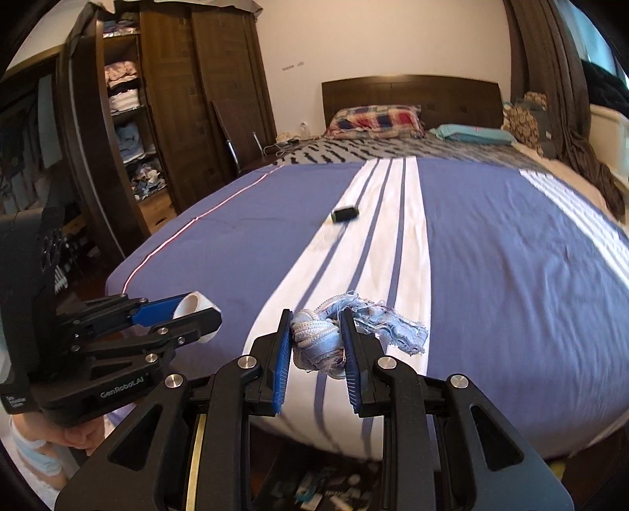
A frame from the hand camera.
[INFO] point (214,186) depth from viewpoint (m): 1.593
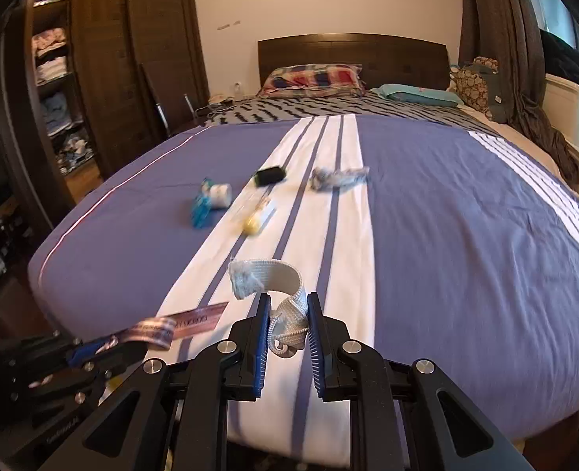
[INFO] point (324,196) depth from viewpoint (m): 0.341
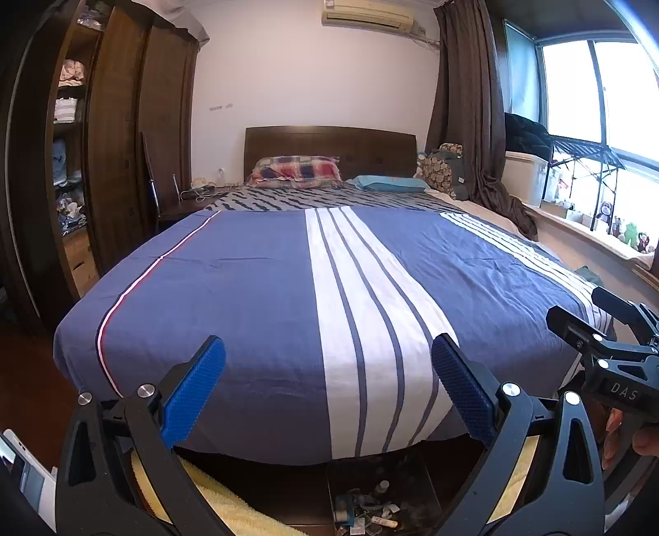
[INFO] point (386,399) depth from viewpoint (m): 0.304
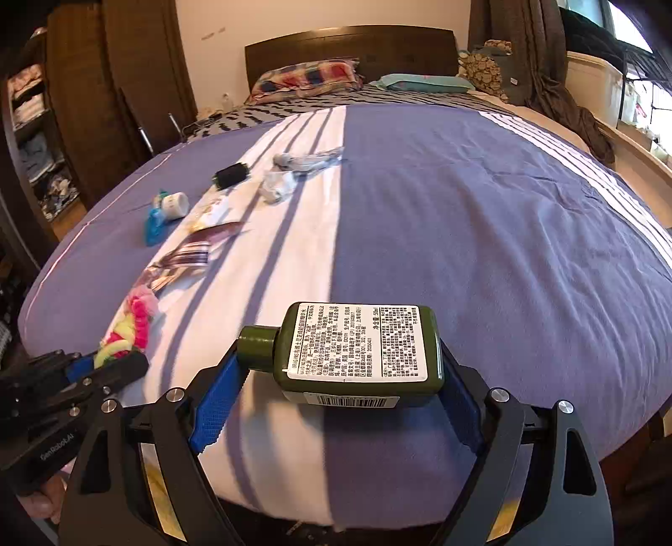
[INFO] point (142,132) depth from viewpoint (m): 1.018
